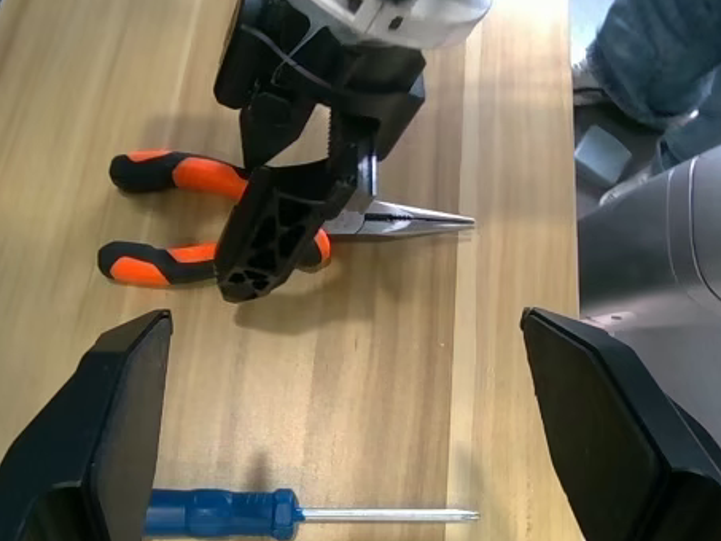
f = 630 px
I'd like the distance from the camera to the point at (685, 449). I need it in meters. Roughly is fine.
Depth: 0.08 m.
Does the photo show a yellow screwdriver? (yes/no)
no
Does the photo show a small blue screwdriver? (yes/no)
yes
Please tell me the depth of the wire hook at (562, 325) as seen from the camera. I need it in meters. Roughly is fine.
I'd need a view that shows the wire hook, and this one doesn't.
